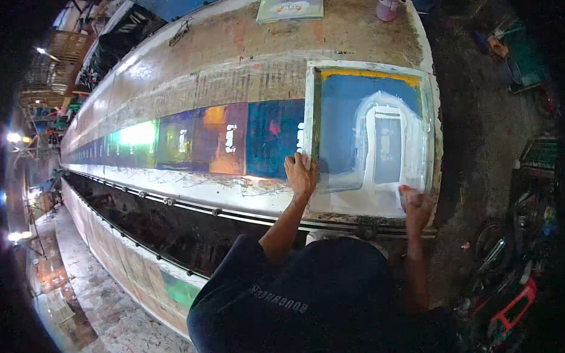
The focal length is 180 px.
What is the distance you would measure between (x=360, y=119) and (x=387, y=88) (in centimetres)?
16.6

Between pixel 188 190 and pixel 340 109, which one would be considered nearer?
pixel 340 109

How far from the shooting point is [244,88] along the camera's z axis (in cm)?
67.5

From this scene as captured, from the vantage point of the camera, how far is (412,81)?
0.483m

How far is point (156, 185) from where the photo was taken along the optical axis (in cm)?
85.4

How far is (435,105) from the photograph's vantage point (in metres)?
0.468

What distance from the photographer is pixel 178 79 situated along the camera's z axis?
77.5 centimetres

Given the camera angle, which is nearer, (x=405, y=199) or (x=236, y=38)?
(x=405, y=199)

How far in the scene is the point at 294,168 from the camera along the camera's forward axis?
0.571 meters

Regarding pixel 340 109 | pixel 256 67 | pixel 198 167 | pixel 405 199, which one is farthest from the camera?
pixel 198 167

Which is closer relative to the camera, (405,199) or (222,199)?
(405,199)

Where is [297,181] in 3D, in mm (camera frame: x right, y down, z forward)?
(45, 16, 560)

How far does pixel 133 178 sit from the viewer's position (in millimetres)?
933

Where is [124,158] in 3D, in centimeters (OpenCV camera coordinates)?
(-116.9, -14.0, 97.9)

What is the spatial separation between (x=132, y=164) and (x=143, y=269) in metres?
0.842

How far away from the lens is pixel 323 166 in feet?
2.020

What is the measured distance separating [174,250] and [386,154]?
1.853 metres

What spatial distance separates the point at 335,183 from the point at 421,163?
1.070 feet

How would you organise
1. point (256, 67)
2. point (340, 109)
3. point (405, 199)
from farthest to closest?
point (256, 67) > point (340, 109) > point (405, 199)

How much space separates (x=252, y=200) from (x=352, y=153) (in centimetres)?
40.0

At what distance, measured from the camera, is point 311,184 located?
55.9 cm

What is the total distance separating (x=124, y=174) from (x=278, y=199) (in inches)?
46.62

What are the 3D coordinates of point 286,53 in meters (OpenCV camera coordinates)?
(0.013, -0.490, 0.613)
